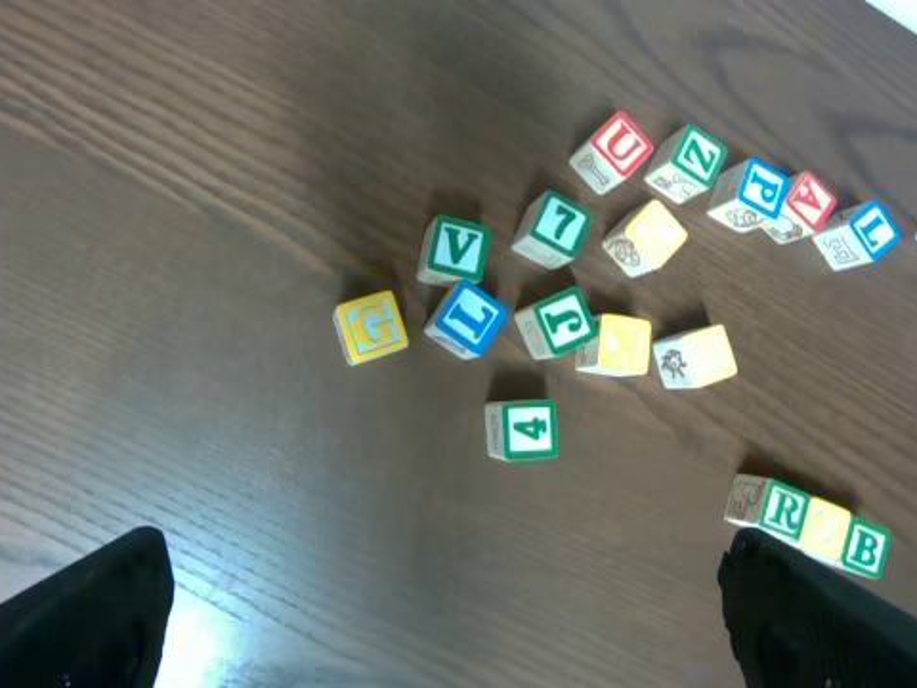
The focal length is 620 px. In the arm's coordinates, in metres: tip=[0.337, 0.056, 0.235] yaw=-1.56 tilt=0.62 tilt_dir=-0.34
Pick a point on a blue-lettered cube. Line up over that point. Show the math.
Blue-lettered cube: pixel (465, 325)
Where the gripper would land: (328, 461)
Error right in the image ~ 0.065 m
Error up in the image ~ 0.070 m
Image right, in the arm's axes = (cos(yaw), sin(yaw)) = (cos(-1.56), sin(-1.56)) = (0.011, -1.000)
Image up, in the arm's axes = (-sin(yaw), cos(yaw)) = (1.000, 0.011)
Move = error right * image right + error up * image up = 0.065 * (0.011, -1.000) + 0.070 * (1.000, 0.011) = (0.071, -0.064) m
Target = tip + move = (0.337, 0.056) + (0.071, -0.064) = (0.408, -0.008) m
Distance to move = sqrt(0.071**2 + (-0.064)**2) = 0.096 m
Lined up to begin with (within 0.02 m)? 0.096 >= 0.02, so no
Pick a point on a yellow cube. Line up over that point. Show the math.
Yellow cube: pixel (614, 354)
Where the gripper would land: (328, 461)
Error right in the image ~ 0.150 m
Error up in the image ~ 0.058 m
Image right, in the arm's axes = (cos(yaw), sin(yaw)) = (cos(-1.56), sin(-1.56)) = (0.011, -1.000)
Image up, in the arm's axes = (-sin(yaw), cos(yaw)) = (1.000, 0.011)
Move = error right * image right + error up * image up = 0.150 * (0.011, -1.000) + 0.058 * (1.000, 0.011) = (0.060, -0.149) m
Target = tip + move = (0.337, 0.056) + (0.060, -0.149) = (0.397, -0.093) m
Distance to move = sqrt(0.060**2 + (-0.149)**2) = 0.161 m
Lined up to begin with (within 0.02 m)? 0.161 >= 0.02, so no
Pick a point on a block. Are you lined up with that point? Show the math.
Block: pixel (648, 237)
Where the gripper would land: (328, 461)
Error right in the image ~ 0.171 m
Error up in the image ~ 0.125 m
Image right, in the arm's axes = (cos(yaw), sin(yaw)) = (cos(-1.56), sin(-1.56)) = (0.011, -1.000)
Image up, in the arm's axes = (-sin(yaw), cos(yaw)) = (1.000, 0.011)
Move = error right * image right + error up * image up = 0.171 * (0.011, -1.000) + 0.125 * (1.000, 0.011) = (0.127, -0.170) m
Target = tip + move = (0.337, 0.056) + (0.127, -0.170) = (0.464, -0.114) m
Distance to move = sqrt(0.127**2 + (-0.170)**2) = 0.212 m
Lined up (within 0.02 m)? 0.212 >= 0.02, so no
